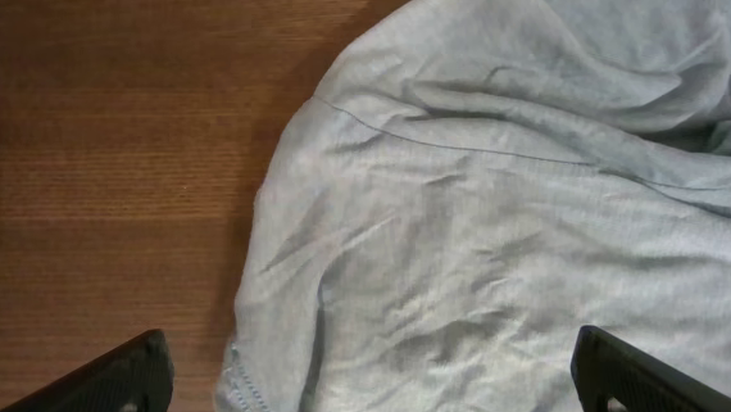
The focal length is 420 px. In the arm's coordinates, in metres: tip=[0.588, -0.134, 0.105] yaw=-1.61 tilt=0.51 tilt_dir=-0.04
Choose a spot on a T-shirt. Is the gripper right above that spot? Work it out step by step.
T-shirt: at (523, 189)
Where the gripper would land: (374, 286)
Error right in the picture ≈ 0.072 m
Error up in the picture ≈ 0.048 m
Picture right, in the arm's axes = (cos(yaw), sin(yaw)) = (cos(-1.61), sin(-1.61)) = (-0.039, -0.999)
Picture up, in the arm's axes = (-sin(yaw), cos(yaw)) = (0.999, -0.039)
Move = error right · picture right + error up · picture up = 0.072 · (-0.039, -0.999) + 0.048 · (0.999, -0.039) = (0.045, -0.074) m
New position = tip + move = (0.588, -0.134) + (0.045, -0.074) = (0.633, -0.208) m
Length of the move = √(0.045² + (-0.074)²) = 0.087 m
Lined up (within 0.02 m)? 0.087 ≥ 0.02, so no
